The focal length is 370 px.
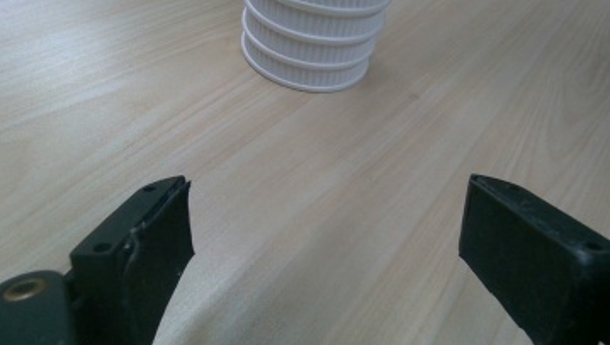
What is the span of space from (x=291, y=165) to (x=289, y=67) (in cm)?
5.7

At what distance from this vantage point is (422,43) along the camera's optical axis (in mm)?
261

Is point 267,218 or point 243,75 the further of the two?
point 243,75

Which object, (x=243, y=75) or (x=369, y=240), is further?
(x=243, y=75)

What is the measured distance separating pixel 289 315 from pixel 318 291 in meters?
0.01

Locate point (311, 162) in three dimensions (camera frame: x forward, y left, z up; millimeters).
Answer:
(174, -3, 5)

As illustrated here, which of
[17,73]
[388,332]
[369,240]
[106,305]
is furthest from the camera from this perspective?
[17,73]

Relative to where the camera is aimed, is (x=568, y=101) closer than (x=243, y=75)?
No

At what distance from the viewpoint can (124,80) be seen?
18.6cm

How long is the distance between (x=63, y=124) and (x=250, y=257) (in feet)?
0.35

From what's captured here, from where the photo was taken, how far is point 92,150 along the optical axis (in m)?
0.16

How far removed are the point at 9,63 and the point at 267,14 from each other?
0.433 feet

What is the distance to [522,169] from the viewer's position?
0.20 metres

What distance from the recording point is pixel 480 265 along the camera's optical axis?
87 mm

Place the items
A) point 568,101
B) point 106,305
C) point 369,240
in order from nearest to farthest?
point 106,305
point 369,240
point 568,101

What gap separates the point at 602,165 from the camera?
0.21 metres

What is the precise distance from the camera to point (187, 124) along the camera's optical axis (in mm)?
175

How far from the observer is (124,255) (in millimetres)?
65

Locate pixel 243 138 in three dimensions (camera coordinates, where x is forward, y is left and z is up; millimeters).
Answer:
(176, 29, 16)

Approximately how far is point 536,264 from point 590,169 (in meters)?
0.18

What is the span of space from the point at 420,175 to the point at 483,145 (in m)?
0.05

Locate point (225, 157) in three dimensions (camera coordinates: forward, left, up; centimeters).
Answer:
(16.7, 3.6, 0.7)

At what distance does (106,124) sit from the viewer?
0.543 feet
